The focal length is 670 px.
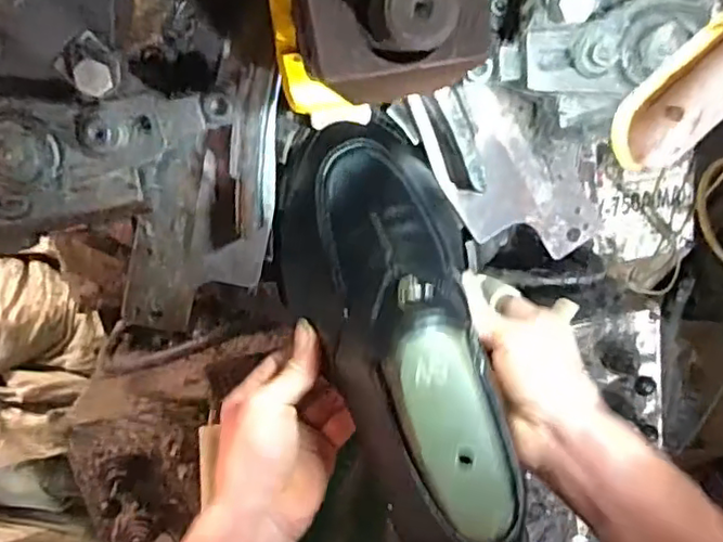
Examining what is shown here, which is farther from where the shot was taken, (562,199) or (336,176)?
(562,199)

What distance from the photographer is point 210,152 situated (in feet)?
1.492

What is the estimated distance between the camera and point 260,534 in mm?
396

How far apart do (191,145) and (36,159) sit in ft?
0.359

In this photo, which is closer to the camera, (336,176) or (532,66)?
(532,66)

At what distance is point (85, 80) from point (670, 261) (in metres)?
1.008

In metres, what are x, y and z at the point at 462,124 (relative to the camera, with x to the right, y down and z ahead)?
(0.068, -0.095, 0.444)

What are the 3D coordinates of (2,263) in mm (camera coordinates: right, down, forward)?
(-809, -10, 1582)

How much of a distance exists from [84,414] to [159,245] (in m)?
0.401

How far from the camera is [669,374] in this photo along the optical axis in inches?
50.44

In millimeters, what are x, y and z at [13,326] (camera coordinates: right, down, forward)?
(-729, 124, 1458)

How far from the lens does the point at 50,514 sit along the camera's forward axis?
5.067 ft

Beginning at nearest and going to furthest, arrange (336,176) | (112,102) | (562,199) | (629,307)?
(112,102), (336,176), (562,199), (629,307)

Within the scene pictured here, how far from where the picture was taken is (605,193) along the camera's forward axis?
40.00 inches

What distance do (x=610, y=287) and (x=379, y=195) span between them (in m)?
0.495

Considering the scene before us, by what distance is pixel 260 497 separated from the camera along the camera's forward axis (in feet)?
1.308

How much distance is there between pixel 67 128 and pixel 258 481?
0.725 ft

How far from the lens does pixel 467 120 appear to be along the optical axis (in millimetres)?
443

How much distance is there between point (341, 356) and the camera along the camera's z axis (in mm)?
412

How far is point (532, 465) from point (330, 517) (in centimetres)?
39.6

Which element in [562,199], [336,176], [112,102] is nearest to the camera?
[112,102]

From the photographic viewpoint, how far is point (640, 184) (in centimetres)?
102.3
